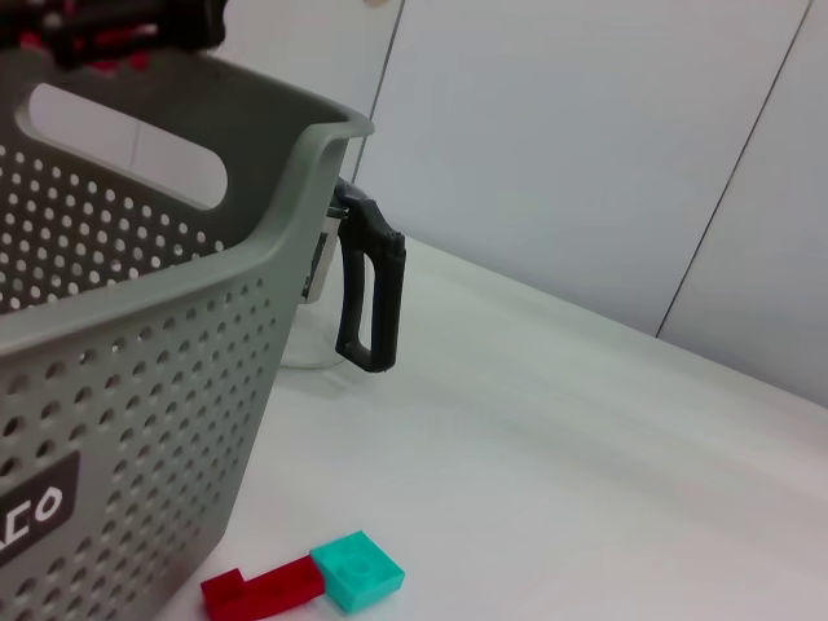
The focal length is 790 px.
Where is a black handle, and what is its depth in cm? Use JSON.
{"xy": [366, 233], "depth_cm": 48.2}
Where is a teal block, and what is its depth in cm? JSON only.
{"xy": [360, 575], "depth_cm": 34.4}
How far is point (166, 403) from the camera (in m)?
0.227
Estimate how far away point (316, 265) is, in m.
0.517
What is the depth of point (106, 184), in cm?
35.9
